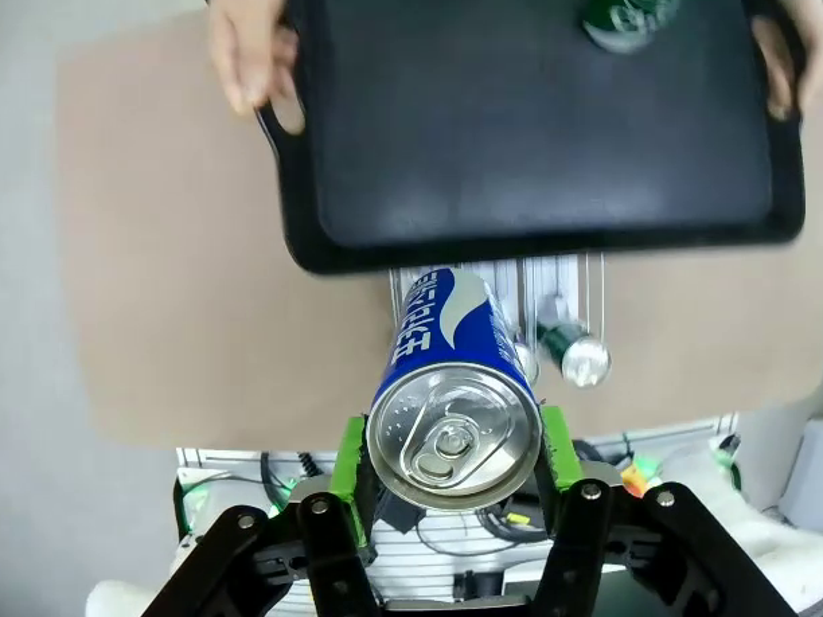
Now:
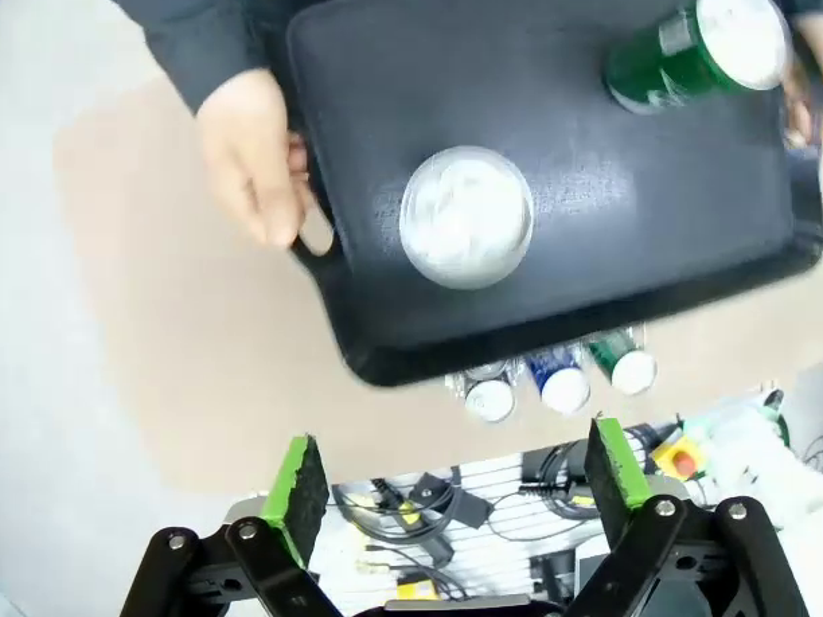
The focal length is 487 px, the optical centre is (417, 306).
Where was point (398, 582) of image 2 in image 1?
hidden
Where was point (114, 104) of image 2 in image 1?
[124, 32]
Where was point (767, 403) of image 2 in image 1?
[721, 447]
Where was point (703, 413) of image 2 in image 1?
[655, 444]
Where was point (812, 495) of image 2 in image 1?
[764, 537]
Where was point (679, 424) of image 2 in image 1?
[628, 454]
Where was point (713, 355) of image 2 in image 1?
[671, 376]
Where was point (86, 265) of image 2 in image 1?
[61, 184]
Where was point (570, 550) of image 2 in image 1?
[499, 572]
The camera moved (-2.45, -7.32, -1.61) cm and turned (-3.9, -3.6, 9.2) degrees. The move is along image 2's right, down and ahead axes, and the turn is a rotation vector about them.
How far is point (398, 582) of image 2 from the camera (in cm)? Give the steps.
Match in image 1: hidden, so can't triangulate
Depth by eye ≈ 87.7 cm
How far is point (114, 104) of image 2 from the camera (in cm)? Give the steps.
Match in image 1: (124, 32)
Lens distortion: too large to triangulate
Depth by eye ≈ 51.8 cm
